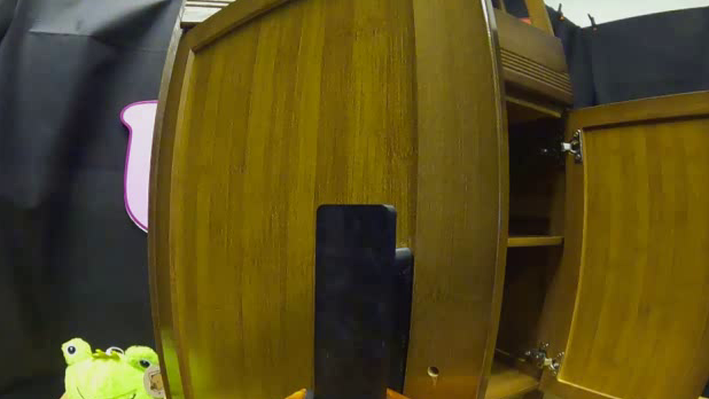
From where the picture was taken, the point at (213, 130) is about 9.7 inches away.
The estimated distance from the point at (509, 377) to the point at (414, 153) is 23.8 inches.
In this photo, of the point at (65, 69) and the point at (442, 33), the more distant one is the point at (65, 69).
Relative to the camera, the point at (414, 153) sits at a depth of 5.9 inches.
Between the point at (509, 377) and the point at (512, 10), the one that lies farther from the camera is the point at (512, 10).
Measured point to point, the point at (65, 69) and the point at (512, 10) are 48.3 inches apart.
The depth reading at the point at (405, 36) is 6.0 inches.
